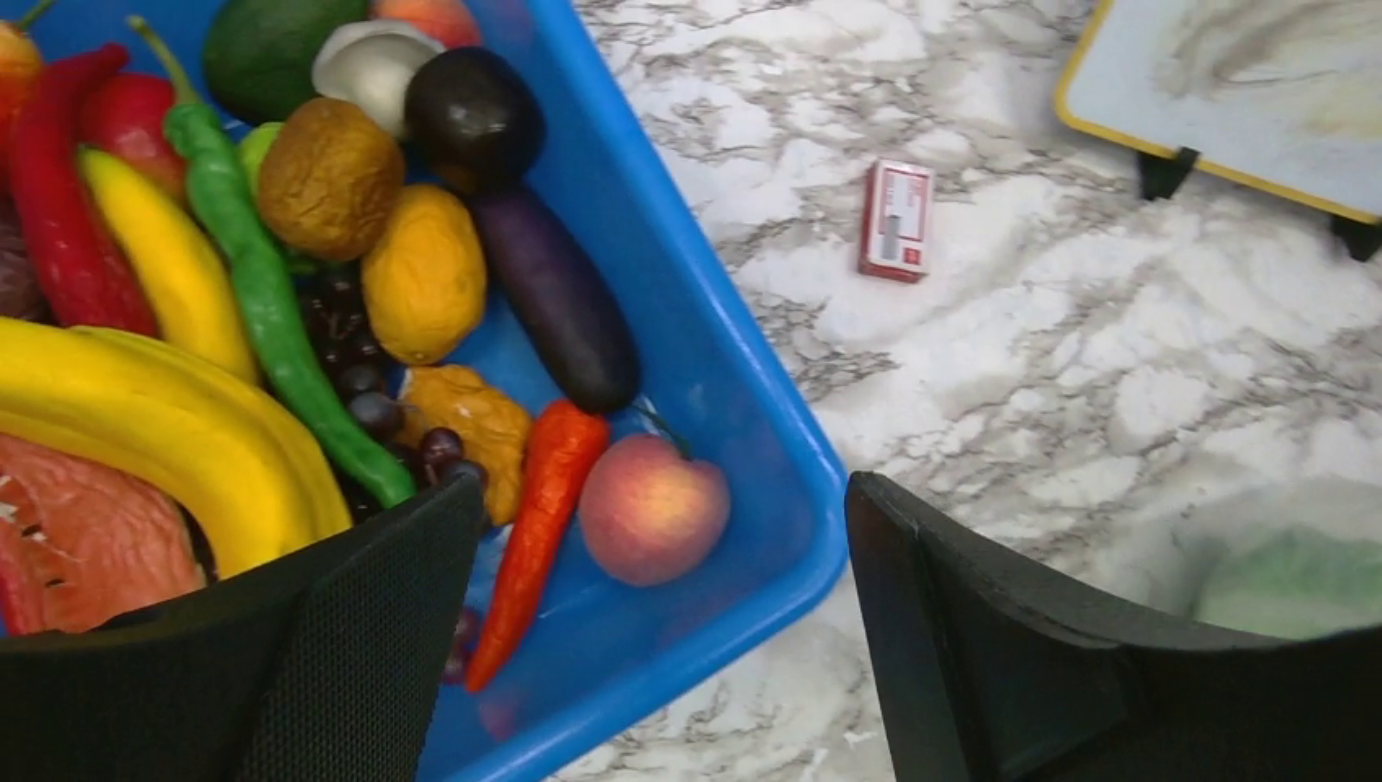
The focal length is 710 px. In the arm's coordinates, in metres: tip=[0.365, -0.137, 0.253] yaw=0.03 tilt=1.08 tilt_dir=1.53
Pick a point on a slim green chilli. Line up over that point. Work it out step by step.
Slim green chilli: pixel (217, 186)
Going straight down, the gripper lands at: (627, 516)
Offset right in the image ≈ -0.180 m
Offset up in the image ≈ 0.139 m
Image right, in the arm's axes = (cos(yaw), sin(yaw)) = (cos(0.03), sin(0.03)) = (1.000, 0.030)
Image up, in the arm's axes = (-sin(yaw), cos(yaw)) = (-0.030, 1.000)
Move = offset right * image right + offset up * image up = -0.180 * (1.000, 0.030) + 0.139 * (-0.030, 1.000) = (-0.184, 0.134) m
New position = tip + move = (0.365, -0.137) + (-0.184, 0.134) = (0.181, -0.003) m
Length of the move = sqrt((-0.184)^2 + 0.134^2) = 0.228 m
Lined up to begin with (within 0.02 m)? 0.228 >= 0.02, so no
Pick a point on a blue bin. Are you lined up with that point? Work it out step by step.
Blue bin: pixel (626, 644)
Going straight down, the gripper lands at: (627, 516)
Offset right in the image ≈ -0.001 m
Offset up in the image ≈ -0.051 m
Image right, in the arm's axes = (cos(yaw), sin(yaw)) = (cos(0.03), sin(0.03)) = (1.000, 0.030)
Image up, in the arm's axes = (-sin(yaw), cos(yaw)) = (-0.030, 1.000)
Move = offset right * image right + offset up * image up = -0.001 * (1.000, 0.030) + (-0.051) * (-0.030, 1.000) = (0.001, -0.051) m
New position = tip + move = (0.365, -0.137) + (0.001, -0.051) = (0.366, -0.188) m
Length of the move = sqrt(0.001^2 + (-0.051)^2) = 0.051 m
Lined up (within 0.02 m)? 0.051 >= 0.02, so no
